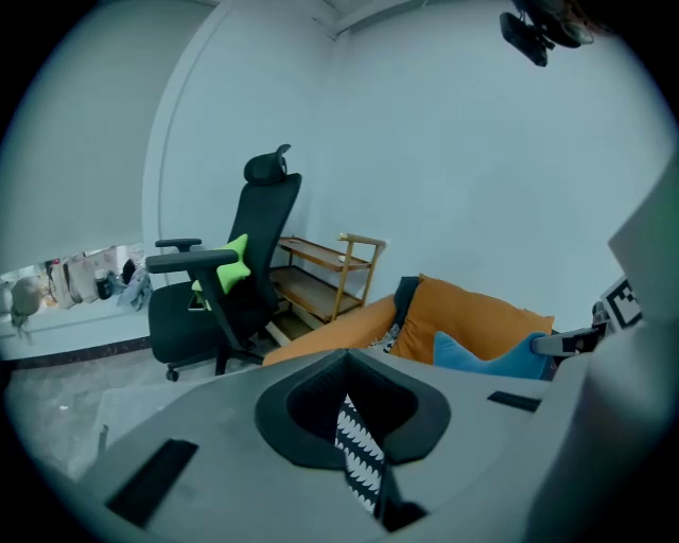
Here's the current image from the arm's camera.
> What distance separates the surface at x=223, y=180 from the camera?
Looks like 69.2 centimetres.
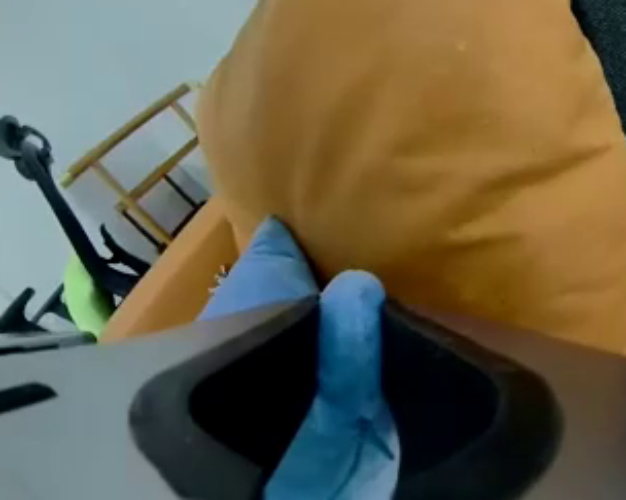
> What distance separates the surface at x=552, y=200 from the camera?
Looks like 9.2 centimetres.
